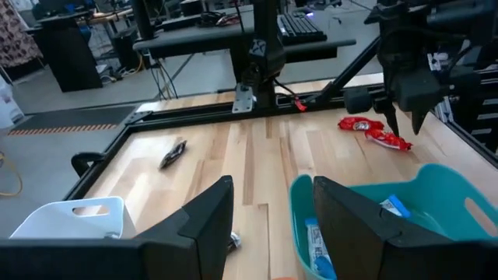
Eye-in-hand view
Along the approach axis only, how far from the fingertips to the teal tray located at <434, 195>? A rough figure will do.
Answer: 18 cm
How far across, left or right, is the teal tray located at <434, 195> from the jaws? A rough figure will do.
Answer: right by 22 cm
